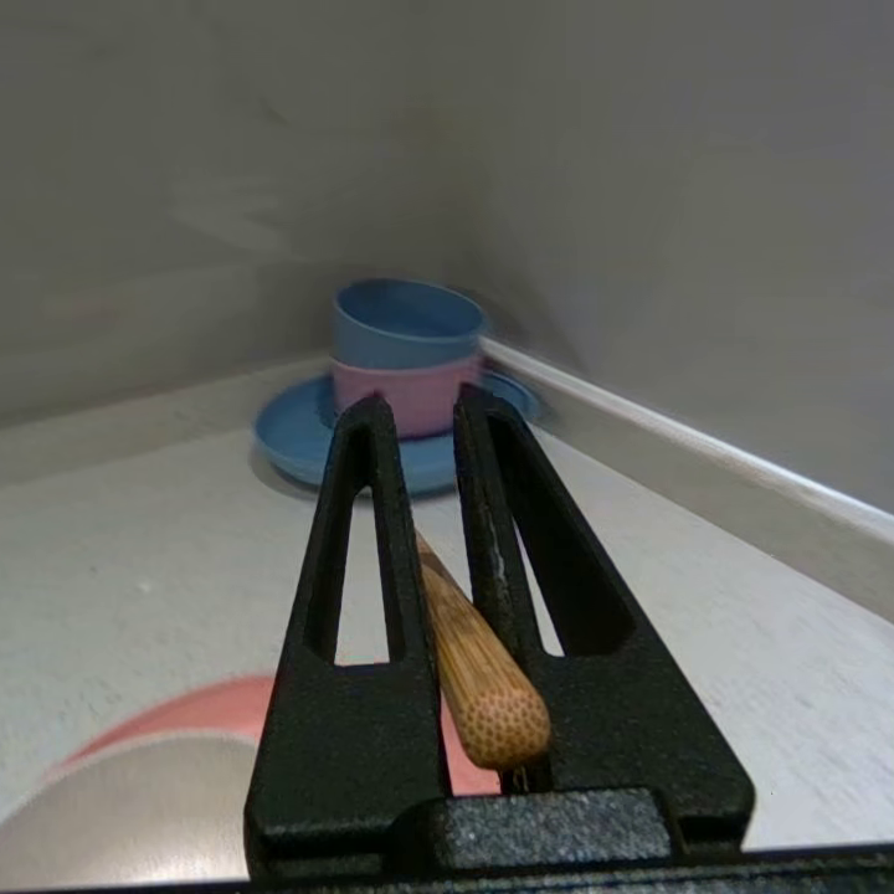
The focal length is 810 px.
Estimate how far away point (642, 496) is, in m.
0.474
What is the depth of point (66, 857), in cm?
24.2
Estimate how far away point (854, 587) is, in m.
0.372
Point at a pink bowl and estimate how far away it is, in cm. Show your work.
Position in the image: (420, 389)
Endpoints: (406, 369), (410, 436)
Apparent size = √((410 - 406)² + (436 - 369)²) = 67 px
True size ≈ 4.3 cm
Depth = focal length · true size / apparent size = 810 · 4.3 / 67 = 52.0 cm
